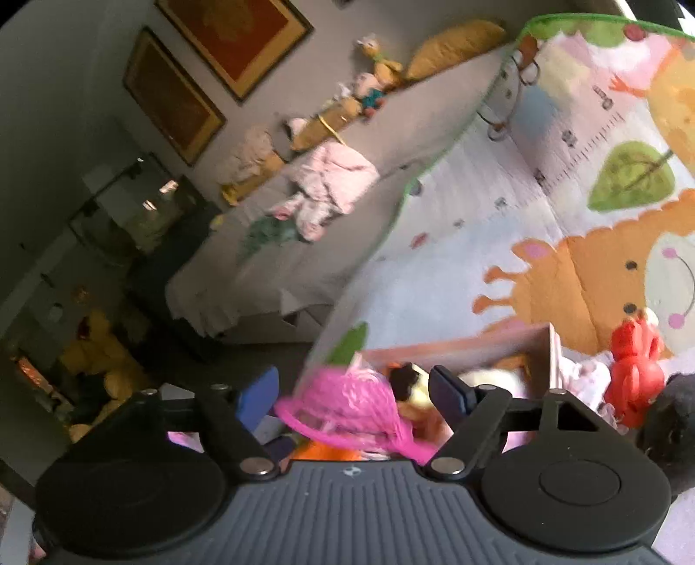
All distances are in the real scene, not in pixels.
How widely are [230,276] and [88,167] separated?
214.4 centimetres

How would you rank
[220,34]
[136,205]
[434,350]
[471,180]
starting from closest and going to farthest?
[434,350] → [471,180] → [220,34] → [136,205]

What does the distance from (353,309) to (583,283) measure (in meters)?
0.398

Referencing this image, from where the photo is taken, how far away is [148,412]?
68mm

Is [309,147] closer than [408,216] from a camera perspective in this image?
No

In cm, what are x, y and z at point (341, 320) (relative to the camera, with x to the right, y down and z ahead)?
(-2.3, 5.3, 65.2)

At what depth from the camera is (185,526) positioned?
38 mm

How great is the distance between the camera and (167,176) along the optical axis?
2.406 metres

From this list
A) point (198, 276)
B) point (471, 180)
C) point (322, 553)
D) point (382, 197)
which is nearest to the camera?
point (322, 553)

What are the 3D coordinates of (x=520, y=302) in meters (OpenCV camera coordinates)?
(0.188, 0.009, 0.330)

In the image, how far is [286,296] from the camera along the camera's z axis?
47.62 inches

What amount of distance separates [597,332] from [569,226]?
7.50 inches

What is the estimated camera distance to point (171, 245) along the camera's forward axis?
2.167 metres

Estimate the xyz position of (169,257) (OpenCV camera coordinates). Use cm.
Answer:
(-136.8, -27.5, 214.3)

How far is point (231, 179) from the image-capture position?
1.840 m

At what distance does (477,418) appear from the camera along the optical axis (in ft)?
0.237

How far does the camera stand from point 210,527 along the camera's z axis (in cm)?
3.9

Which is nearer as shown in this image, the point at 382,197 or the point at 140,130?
the point at 382,197

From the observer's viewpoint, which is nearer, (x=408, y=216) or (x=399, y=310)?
(x=399, y=310)

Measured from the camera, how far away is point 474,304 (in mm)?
377

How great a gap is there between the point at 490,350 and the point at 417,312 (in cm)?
19.3

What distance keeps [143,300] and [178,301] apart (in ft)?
1.079

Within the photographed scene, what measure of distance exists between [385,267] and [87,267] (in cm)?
274.7
